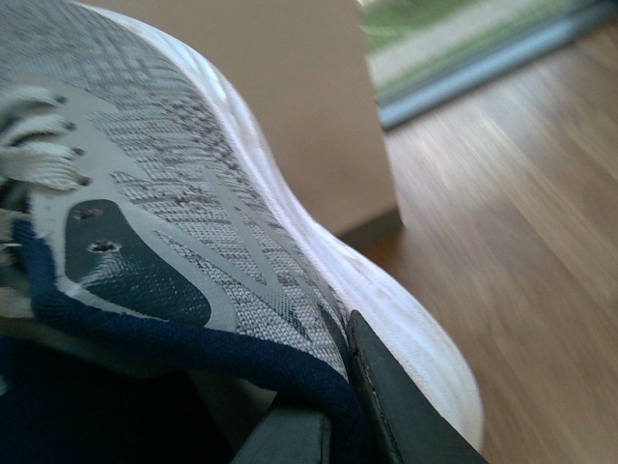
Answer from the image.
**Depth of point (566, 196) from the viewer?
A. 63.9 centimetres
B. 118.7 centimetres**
A. 63.9 centimetres

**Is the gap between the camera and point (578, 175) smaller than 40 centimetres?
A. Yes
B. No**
B. No

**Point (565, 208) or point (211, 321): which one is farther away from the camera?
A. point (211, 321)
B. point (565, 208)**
B. point (565, 208)

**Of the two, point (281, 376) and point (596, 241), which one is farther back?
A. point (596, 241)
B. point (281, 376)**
A. point (596, 241)

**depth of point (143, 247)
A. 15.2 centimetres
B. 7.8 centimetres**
B. 7.8 centimetres

